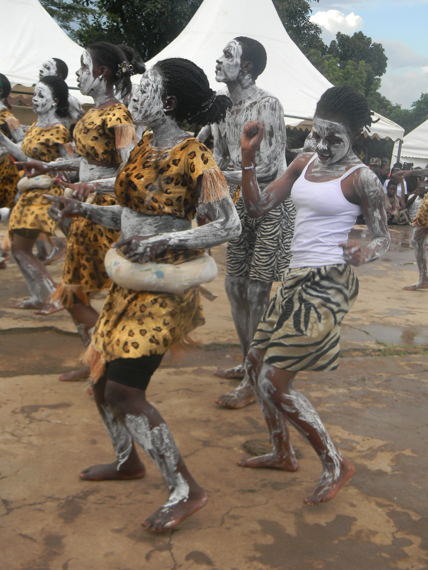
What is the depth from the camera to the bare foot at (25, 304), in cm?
518.8
